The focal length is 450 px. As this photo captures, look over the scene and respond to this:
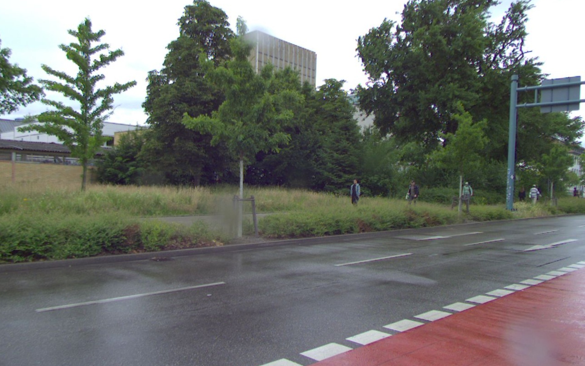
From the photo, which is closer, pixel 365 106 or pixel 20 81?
pixel 20 81

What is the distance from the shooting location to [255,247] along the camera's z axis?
12035mm

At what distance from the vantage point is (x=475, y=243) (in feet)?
45.7

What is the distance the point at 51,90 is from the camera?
17.8 m

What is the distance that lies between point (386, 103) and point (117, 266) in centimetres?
3350

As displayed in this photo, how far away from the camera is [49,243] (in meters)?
8.36

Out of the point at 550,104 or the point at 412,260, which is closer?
the point at 412,260

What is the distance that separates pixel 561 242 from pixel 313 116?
97.6 ft

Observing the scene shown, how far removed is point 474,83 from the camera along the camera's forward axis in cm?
3683

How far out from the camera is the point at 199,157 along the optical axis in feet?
81.4

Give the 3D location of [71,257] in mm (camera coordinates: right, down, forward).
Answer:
(-4440, 1447, 8613)

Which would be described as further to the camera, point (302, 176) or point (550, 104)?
point (302, 176)

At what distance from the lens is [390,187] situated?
33174 mm

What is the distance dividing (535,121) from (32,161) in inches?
1800

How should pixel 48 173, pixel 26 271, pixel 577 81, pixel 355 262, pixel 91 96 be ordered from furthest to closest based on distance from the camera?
pixel 48 173 → pixel 577 81 → pixel 91 96 → pixel 355 262 → pixel 26 271

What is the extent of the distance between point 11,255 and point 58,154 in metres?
23.1

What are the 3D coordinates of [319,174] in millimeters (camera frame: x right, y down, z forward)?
(2012, -677, 36236)

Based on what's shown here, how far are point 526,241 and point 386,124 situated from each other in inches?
1096

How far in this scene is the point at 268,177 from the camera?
1474 inches

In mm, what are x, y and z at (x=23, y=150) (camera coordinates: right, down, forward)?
(-16791, -1976, 26491)

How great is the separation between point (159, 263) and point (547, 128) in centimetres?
5001

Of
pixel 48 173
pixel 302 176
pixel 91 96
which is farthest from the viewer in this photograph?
pixel 302 176

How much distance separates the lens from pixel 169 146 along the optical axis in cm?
2455
